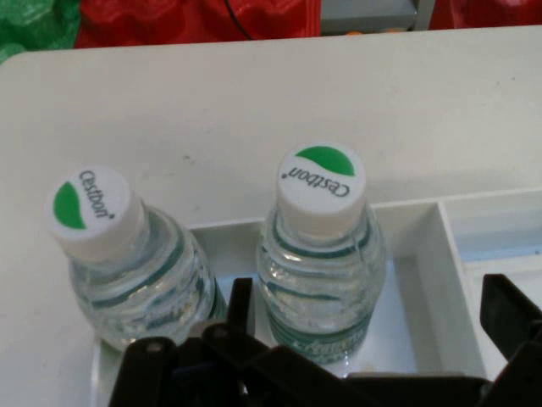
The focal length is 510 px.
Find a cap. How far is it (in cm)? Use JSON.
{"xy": [320, 180], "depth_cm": 17.5}
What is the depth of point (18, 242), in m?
0.395
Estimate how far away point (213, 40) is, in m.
0.627
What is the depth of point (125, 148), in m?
0.432
